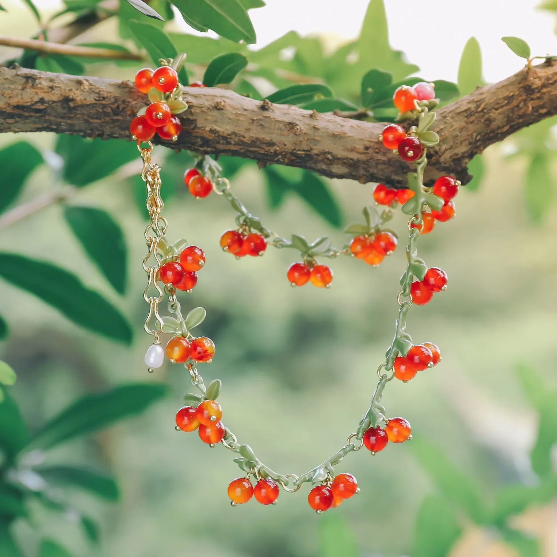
**Question:** The green leaf at pixel (97,413) to the berry cluster at pixel (387,434), how far? Roughly is fine.
**Answer:** 13 centimeters

**Question:** What is the length of the green leaf at pixel (97,413) at its widest or tallest, whichever is longer? Roughly is fine.
**Answer:** 5 centimeters

**Question:** How far is the green leaf at pixel (97,413) from where the picture was taken? Roughly is fine.
**Answer:** 32 centimeters

